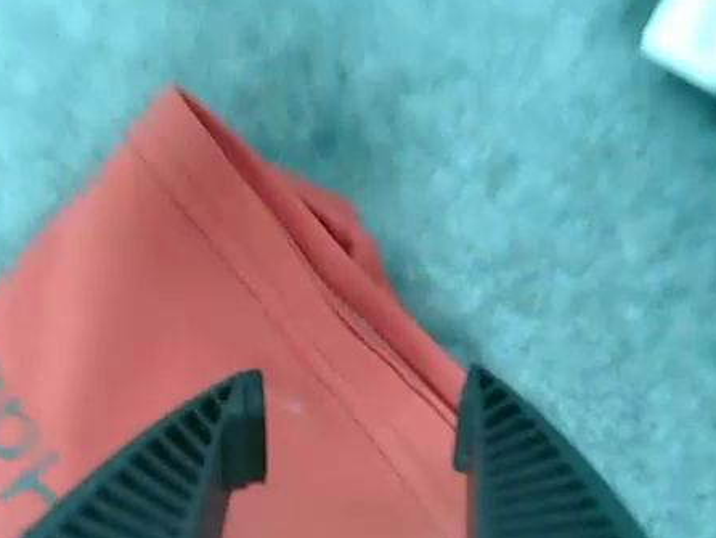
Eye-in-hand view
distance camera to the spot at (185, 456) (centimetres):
10.5
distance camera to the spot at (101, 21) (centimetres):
21.1
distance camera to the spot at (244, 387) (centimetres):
12.4
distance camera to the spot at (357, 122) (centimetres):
21.1
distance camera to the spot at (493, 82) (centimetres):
21.2
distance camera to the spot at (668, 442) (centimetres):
20.8
